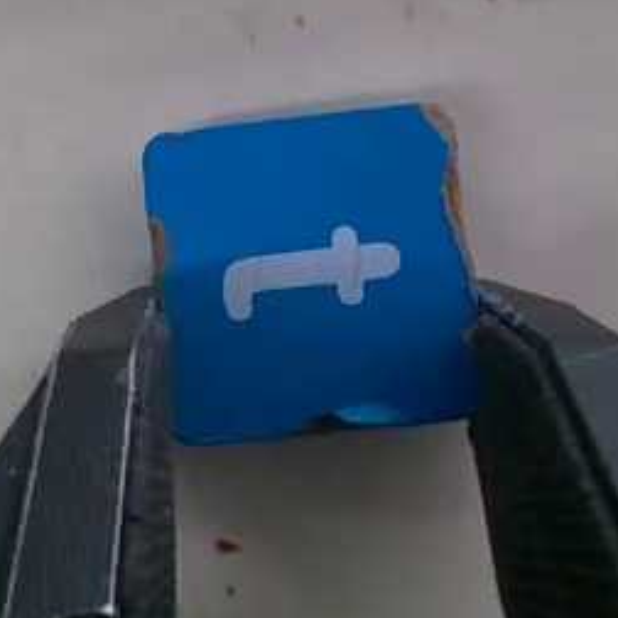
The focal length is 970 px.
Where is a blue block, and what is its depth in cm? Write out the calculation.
Position in the image: (317, 293)
Edge pixels: (295, 119), (330, 424)
Size in pixels = sqrt((330 - 295)**2 + (424 - 119)**2) = 307 px
Physical size ~ 3.2 cm
Distance = focal length * physical size / size in pixels = 970 * 3.2 / 307 = 10.1 cm
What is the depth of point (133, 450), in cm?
7.0
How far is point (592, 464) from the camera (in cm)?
6.7
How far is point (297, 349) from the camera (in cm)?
9.2
